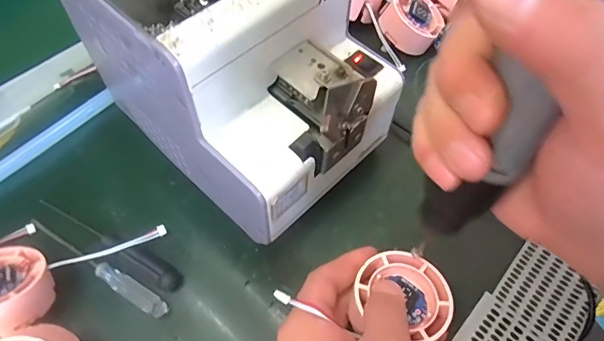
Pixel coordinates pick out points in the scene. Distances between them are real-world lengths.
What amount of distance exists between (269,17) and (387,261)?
149mm

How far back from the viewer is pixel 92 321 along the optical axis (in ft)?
0.878

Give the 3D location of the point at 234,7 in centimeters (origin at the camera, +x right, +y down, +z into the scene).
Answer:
(-3.2, -7.7, 20.3)

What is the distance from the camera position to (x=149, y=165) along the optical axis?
12.60 inches

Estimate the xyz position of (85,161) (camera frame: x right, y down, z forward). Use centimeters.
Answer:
(-16.6, -0.7, 32.8)

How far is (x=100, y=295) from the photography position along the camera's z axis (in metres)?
0.273

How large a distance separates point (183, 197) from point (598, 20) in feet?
0.863

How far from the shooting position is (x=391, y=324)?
0.196 meters

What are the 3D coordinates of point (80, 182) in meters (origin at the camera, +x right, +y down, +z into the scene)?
(-0.165, 0.009, 0.319)

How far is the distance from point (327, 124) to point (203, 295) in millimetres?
141

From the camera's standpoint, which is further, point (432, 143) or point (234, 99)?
point (234, 99)

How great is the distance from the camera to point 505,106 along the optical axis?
0.132 m

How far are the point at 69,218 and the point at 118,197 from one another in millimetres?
36

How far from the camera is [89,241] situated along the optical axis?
0.290 meters

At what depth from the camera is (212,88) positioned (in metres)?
0.240

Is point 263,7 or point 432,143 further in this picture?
point 263,7

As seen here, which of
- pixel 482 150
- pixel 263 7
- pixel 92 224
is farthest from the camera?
pixel 92 224

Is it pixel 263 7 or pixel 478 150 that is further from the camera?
pixel 263 7

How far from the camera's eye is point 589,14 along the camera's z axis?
0.098 metres

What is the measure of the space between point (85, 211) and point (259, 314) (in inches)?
5.82

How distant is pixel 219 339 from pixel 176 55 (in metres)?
0.169

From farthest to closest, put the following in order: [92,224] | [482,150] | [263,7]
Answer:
[92,224] > [263,7] > [482,150]

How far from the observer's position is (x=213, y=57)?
0.656 ft
